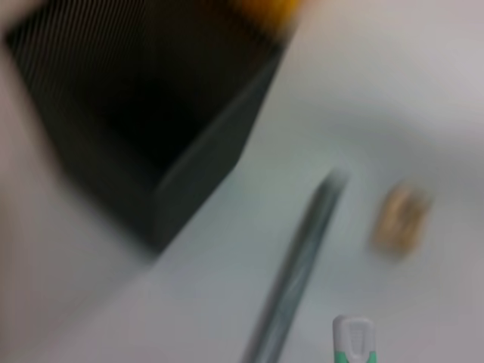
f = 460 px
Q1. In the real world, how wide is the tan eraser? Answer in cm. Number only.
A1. 2.5

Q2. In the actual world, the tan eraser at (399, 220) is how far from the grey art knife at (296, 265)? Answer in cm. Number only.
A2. 6.7

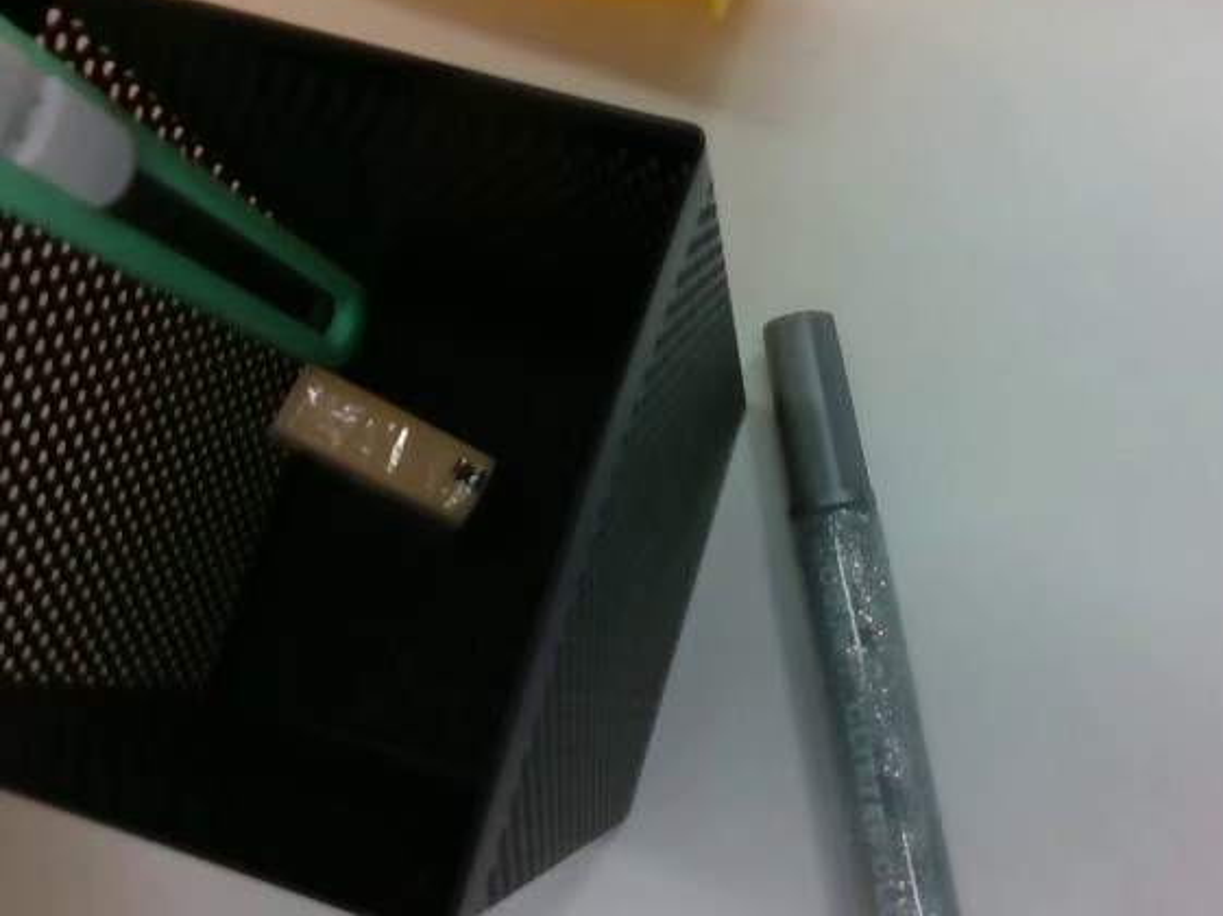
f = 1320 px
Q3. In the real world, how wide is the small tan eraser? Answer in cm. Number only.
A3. 1.3

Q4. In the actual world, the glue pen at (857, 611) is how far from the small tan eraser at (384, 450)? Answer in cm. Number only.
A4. 7.6

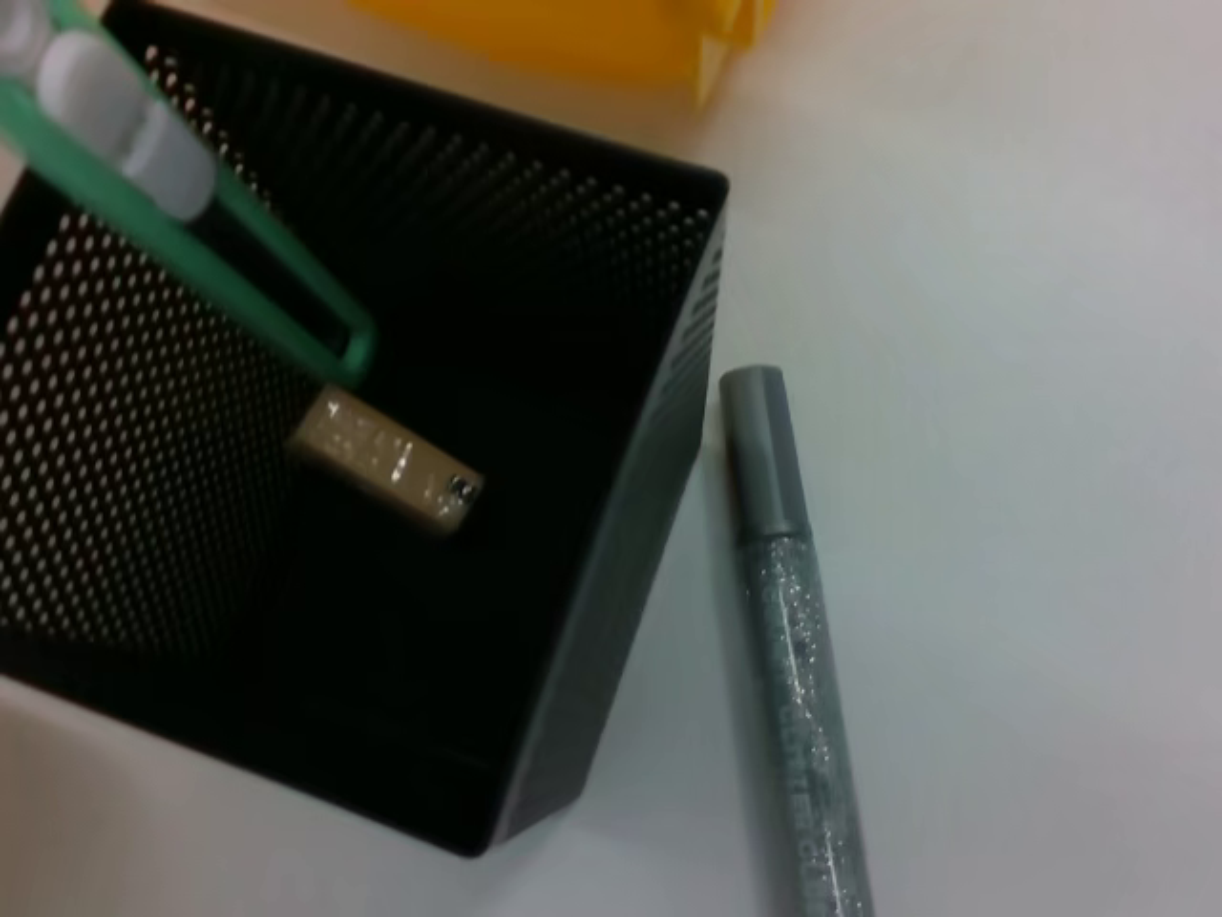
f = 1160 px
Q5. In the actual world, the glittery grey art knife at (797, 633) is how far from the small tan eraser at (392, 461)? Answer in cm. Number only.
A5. 7.7

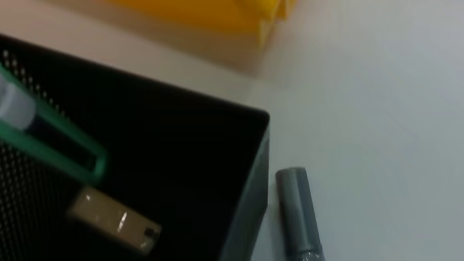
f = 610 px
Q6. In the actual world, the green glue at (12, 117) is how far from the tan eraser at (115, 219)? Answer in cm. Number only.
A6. 6.3

